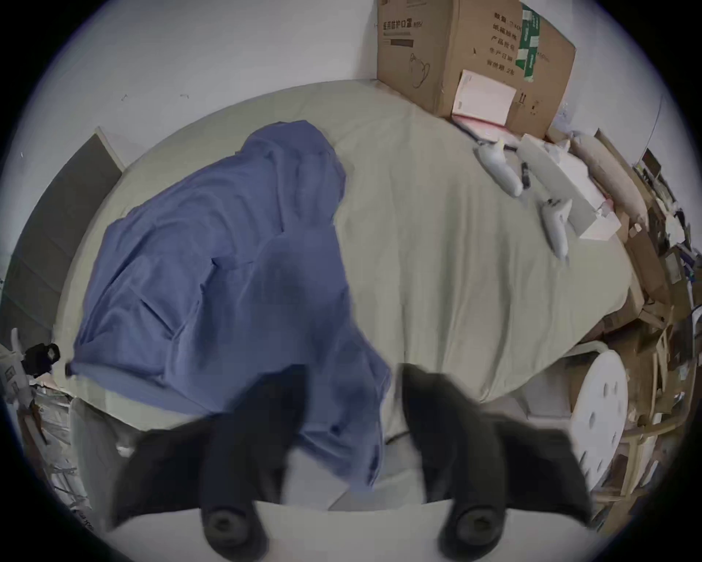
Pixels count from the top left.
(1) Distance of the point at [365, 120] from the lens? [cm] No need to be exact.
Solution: Approximately 38 cm.
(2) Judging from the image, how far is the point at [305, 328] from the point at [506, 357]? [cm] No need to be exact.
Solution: Approximately 22 cm.
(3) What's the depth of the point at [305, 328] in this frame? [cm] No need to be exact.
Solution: Approximately 21 cm.
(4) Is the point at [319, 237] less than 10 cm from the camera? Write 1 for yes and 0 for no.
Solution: 0
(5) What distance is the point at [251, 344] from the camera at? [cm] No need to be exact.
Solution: Approximately 20 cm.
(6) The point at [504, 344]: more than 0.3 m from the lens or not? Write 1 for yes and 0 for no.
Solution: 0
